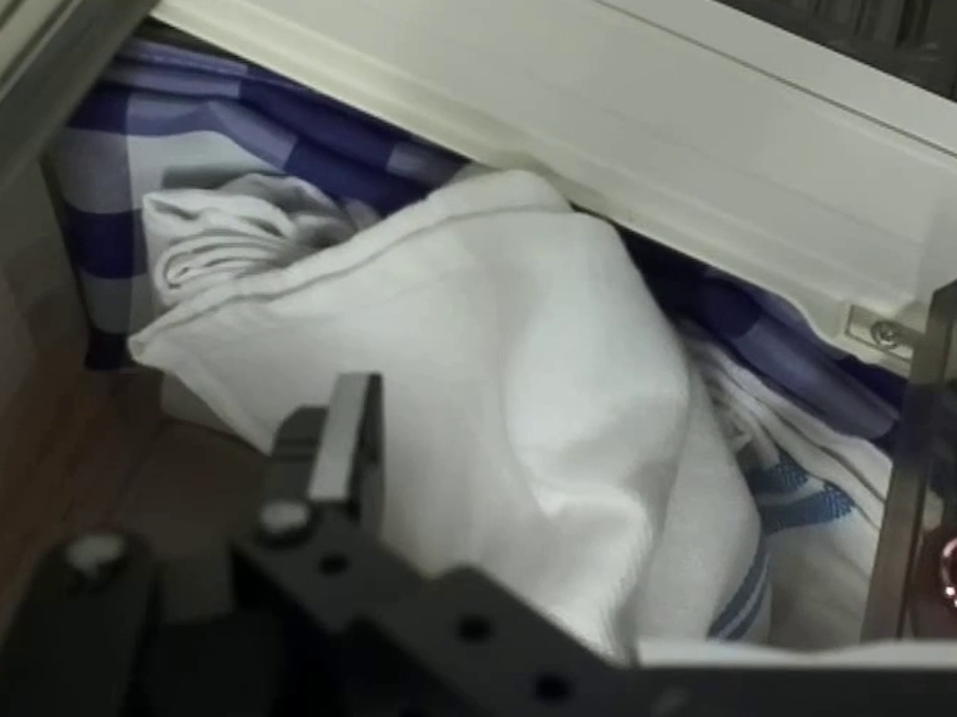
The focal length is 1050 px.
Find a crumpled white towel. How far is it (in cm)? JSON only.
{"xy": [526, 337], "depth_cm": 23.3}
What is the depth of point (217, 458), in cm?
49.2
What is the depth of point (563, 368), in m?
0.23
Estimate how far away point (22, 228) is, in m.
0.33
